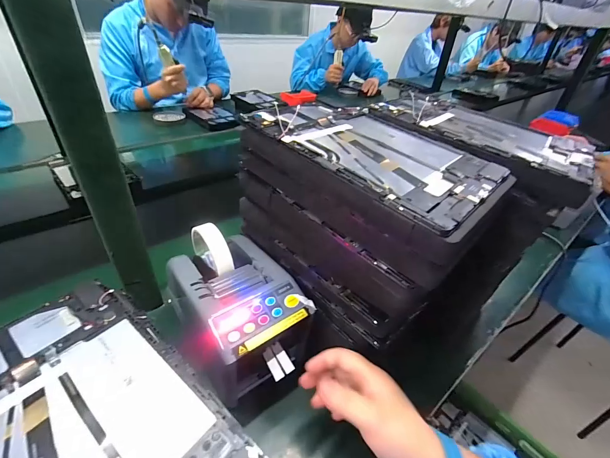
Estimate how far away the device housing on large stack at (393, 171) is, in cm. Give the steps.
Edge pixels: (240, 116), (482, 203)
Real size ≈ 26.2 cm
Apparent size = √((482 − 240)² + (203 − 116)²) = 257 px
Focal length ≈ 300 px
Depth = focal length × real size ÷ apparent size = 300 × 26.2 ÷ 257 = 30.6 cm
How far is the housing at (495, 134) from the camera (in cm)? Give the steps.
Edge pixels: (372, 105), (593, 171)
Real size ≈ 29.5 cm
Apparent size = √((593 − 372)² + (171 − 105)²) = 231 px
Depth = focal length × real size ÷ apparent size = 300 × 29.5 ÷ 231 = 38.3 cm
